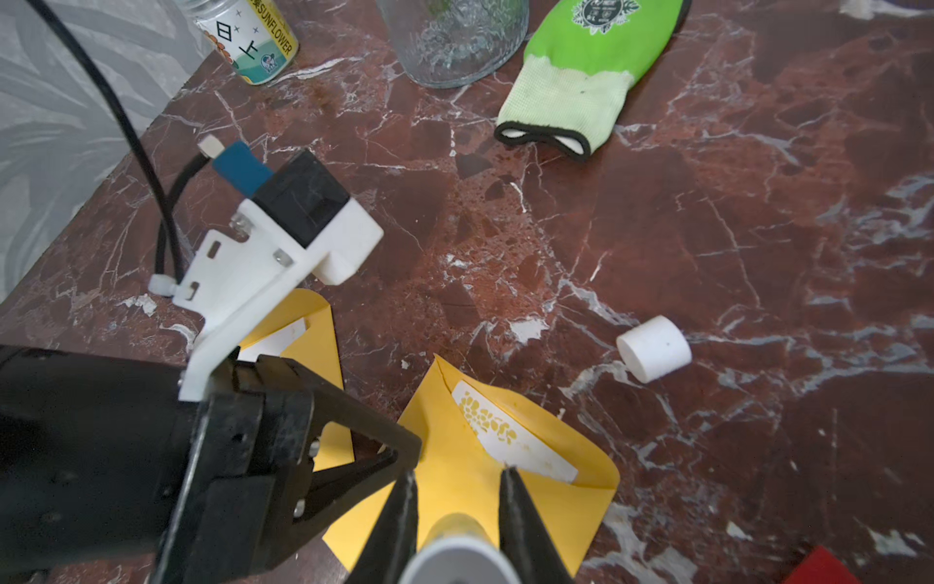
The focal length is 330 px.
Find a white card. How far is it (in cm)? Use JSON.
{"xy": [507, 441], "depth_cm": 17.1}
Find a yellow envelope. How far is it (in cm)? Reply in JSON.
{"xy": [455, 473], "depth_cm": 17.3}
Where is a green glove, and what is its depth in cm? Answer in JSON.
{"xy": [598, 43], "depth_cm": 24.7}
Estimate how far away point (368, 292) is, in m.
0.23
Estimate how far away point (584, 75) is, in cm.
24.2
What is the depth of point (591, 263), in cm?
19.8
